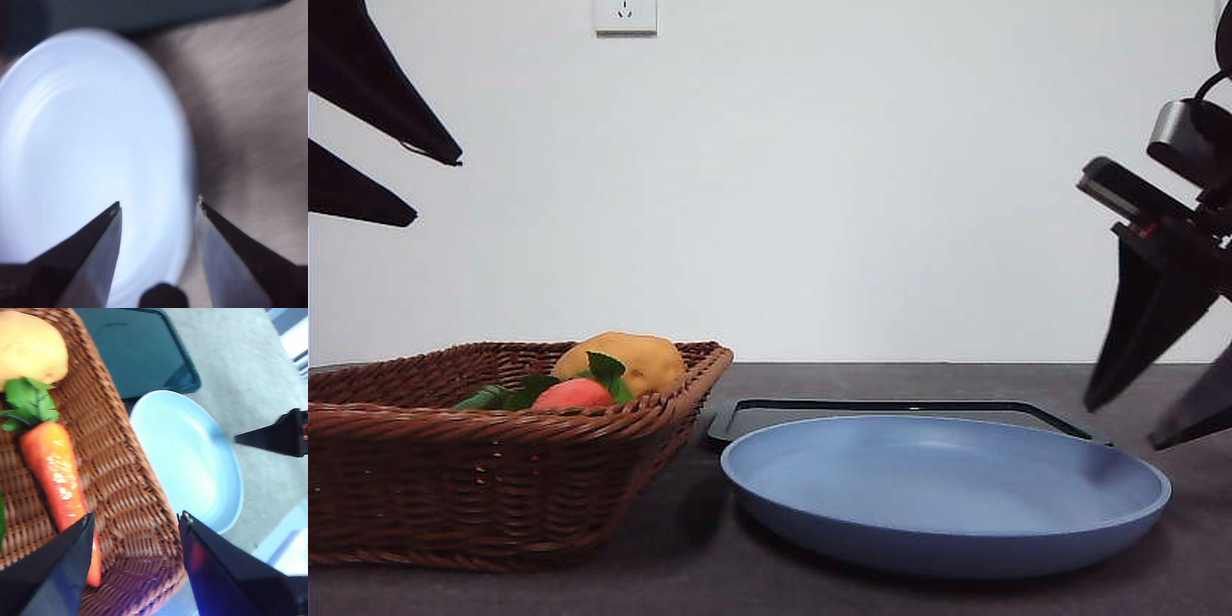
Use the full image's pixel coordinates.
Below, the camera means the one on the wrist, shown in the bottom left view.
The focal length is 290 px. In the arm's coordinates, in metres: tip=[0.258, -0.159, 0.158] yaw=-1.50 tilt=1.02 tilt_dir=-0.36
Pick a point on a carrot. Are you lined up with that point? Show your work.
Carrot: pixel (59, 485)
Going straight down, the gripper lands at: (39, 571)
Gap right in the picture: about -0.005 m (measured parallel to the ground, though from here the point appears right of the landing spot)
Gap up in the picture: about 0.059 m
Picture right, in the arm's axes = (cos(yaw), sin(yaw)) = (cos(-1.50), sin(-1.50)) = (0.071, -0.997)
Picture up, in the arm's axes = (-sin(yaw), cos(yaw)) = (0.997, 0.071)
Move = gap right * picture right + gap up * picture up = -0.005 * (0.071, -0.997) + 0.059 * (0.997, 0.071) = (0.058, 0.009) m
Goal = tip + move = (0.258, -0.159) + (0.058, 0.009) = (0.316, -0.150) m
Length of the move = sqrt(0.058^2 + 0.009^2) = 0.059 m
Lined up (within 0.02 m)? 0.059 >= 0.02, so no
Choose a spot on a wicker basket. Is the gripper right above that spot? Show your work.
Wicker basket: pixel (120, 494)
Going straight down, the gripper lands at: (39, 571)
Gap right in the picture: about 0.057 m
Gap up in the picture: about 0.070 m
Picture right, in the arm's axes = (cos(yaw), sin(yaw)) = (cos(-1.50), sin(-1.50)) = (0.071, -0.997)
Picture up, in the arm's axes = (-sin(yaw), cos(yaw)) = (0.997, 0.071)
Move = gap right * picture right + gap up * picture up = 0.057 * (0.071, -0.997) + 0.070 * (0.997, 0.071) = (0.074, -0.052) m
Goal = tip + move = (0.258, -0.159) + (0.074, -0.052) = (0.332, -0.211) m
Length of the move = sqrt(0.074^2 + (-0.052)^2) = 0.090 m
Lined up (within 0.02 m)? 0.090 >= 0.02, so no
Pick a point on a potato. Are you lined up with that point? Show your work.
Potato: pixel (10, 347)
Going straight down, the gripper lands at: (39, 571)
Gap right in the picture: about -0.069 m
Gap up in the picture: about 0.150 m
Picture right, in the arm's axes = (cos(yaw), sin(yaw)) = (cos(-1.50), sin(-1.50)) = (0.071, -0.997)
Picture up, in the arm's axes = (-sin(yaw), cos(yaw)) = (0.997, 0.071)
Move = gap right * picture right + gap up * picture up = -0.069 * (0.071, -0.997) + 0.150 * (0.997, 0.071) = (0.145, 0.079) m
Goal = tip + move = (0.258, -0.159) + (0.145, 0.079) = (0.403, -0.080) m
Length of the move = sqrt(0.145^2 + 0.079^2) = 0.165 m
Lined up (within 0.02 m)? 0.165 >= 0.02, so no
